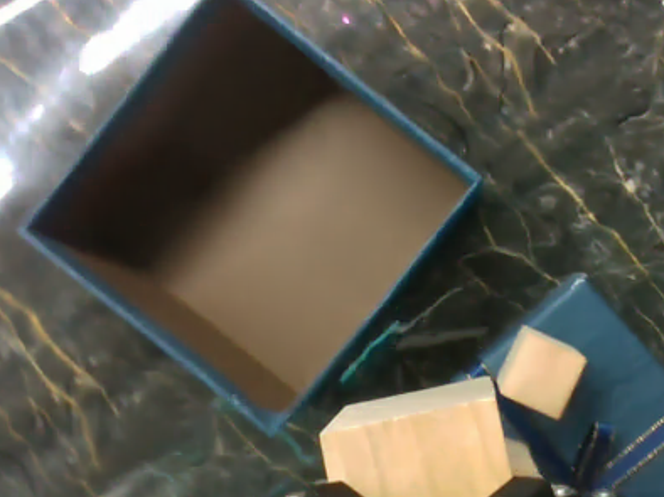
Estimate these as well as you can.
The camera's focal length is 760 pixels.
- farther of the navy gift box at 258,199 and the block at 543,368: The navy gift box.
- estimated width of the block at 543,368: 0.032 m.
